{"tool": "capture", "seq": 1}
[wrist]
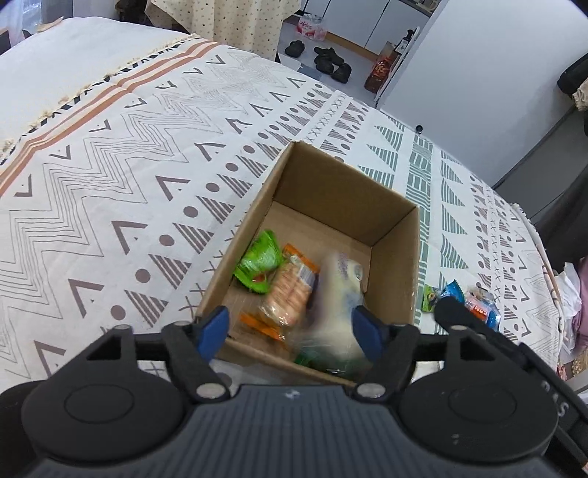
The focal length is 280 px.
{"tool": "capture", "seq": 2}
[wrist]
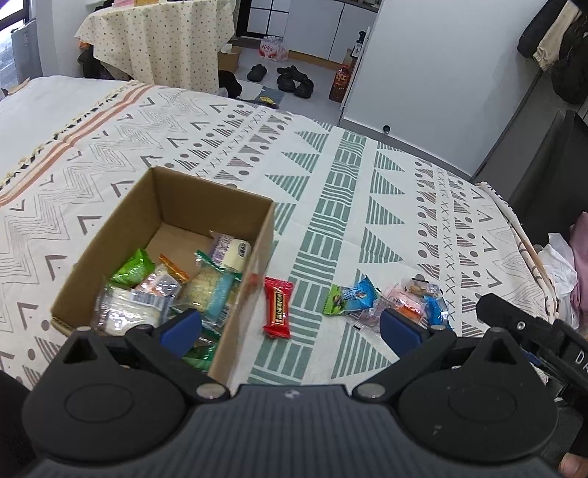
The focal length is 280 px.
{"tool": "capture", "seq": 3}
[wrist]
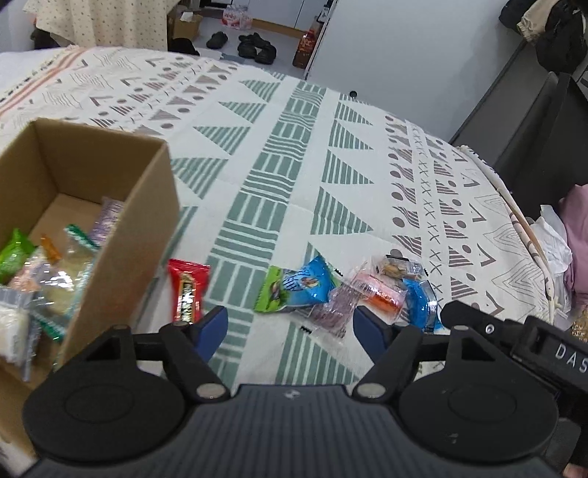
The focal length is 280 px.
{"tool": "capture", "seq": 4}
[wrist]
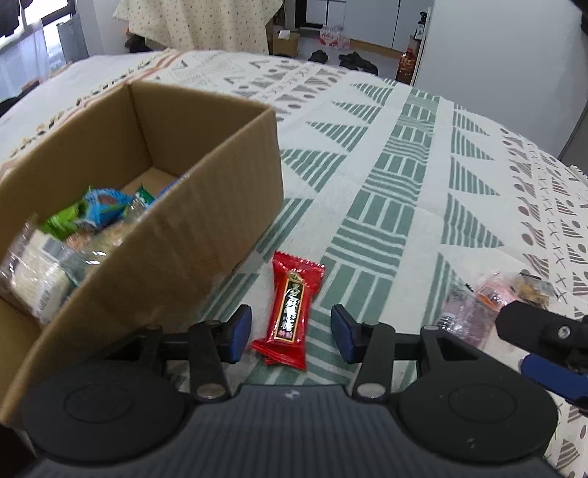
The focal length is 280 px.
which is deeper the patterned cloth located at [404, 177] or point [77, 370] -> the patterned cloth located at [404, 177]
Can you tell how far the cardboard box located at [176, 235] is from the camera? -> about 0.106 metres
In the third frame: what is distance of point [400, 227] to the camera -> about 0.313 metres
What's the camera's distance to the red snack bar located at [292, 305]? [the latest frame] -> about 0.153 metres
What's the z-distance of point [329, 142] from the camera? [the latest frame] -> about 0.285 metres
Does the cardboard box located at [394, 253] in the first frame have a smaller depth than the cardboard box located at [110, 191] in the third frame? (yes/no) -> no
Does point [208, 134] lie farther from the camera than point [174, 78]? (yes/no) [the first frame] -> no
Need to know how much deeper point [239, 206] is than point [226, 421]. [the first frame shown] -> about 0.271 metres
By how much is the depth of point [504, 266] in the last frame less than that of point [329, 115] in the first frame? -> 0.317 metres
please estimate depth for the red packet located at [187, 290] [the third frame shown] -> about 0.192 metres
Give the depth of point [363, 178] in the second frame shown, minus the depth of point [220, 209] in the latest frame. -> 0.365 metres
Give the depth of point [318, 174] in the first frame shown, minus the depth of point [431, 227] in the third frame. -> -0.050 metres
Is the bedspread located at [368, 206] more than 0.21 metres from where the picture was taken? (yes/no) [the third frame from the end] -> yes
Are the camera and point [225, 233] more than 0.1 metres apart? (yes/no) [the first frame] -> yes
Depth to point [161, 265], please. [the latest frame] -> about 0.103 metres
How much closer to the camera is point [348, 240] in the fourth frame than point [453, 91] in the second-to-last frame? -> 0.901 metres
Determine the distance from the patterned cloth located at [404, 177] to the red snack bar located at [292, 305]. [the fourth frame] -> about 0.182 metres
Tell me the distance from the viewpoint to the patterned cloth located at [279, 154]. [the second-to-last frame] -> about 0.328 metres
